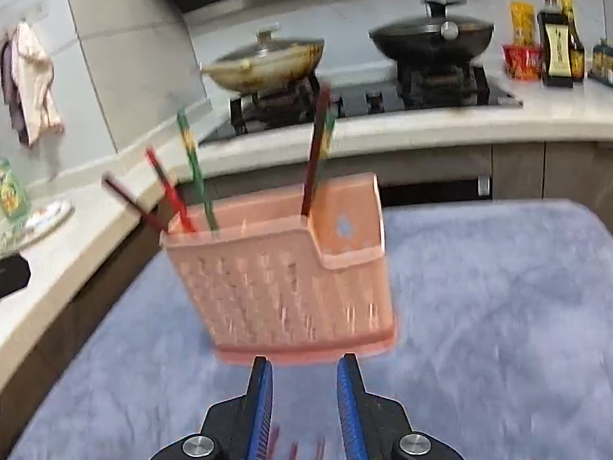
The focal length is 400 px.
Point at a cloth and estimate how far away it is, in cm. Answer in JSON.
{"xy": [30, 63], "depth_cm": 67.8}
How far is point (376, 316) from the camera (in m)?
0.339
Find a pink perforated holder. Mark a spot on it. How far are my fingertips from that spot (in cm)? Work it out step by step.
Where the fingertips would meet: pixel (306, 381), depth ≈ 12.9 cm
Pink perforated holder: pixel (284, 287), depth ≈ 32.7 cm
Ahead = object depth − fingertip depth = 32.7 − 12.9 = 19.8 cm
Right of the fingertips ≈ -1.6 cm
Down from the fingertips ≈ -2.3 cm
Distance = √(ahead² + right² + down²) = √(19.8² + (-1.6)² + (-2.3)²) = 20.0 cm
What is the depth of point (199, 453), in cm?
7.4
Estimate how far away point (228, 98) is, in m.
1.293
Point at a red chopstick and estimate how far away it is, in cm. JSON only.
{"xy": [113, 185], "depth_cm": 28.1}
